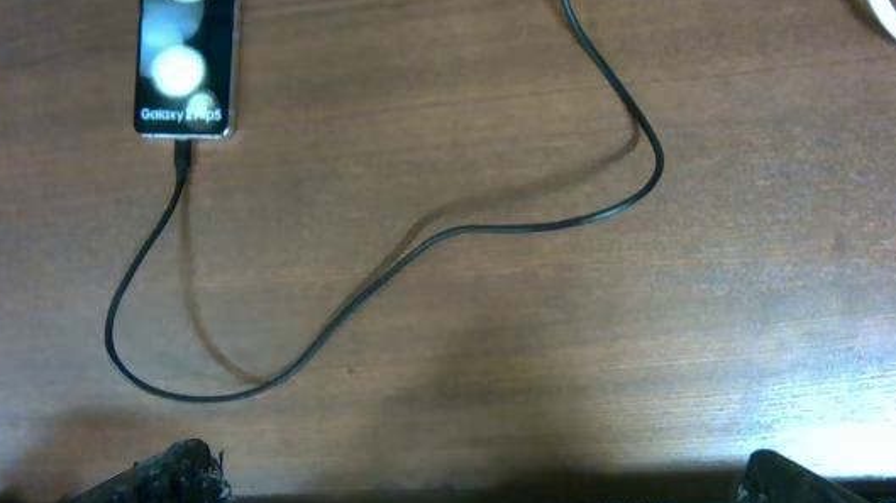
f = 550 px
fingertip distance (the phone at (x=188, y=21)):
15.4 inches
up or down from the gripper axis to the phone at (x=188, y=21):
up
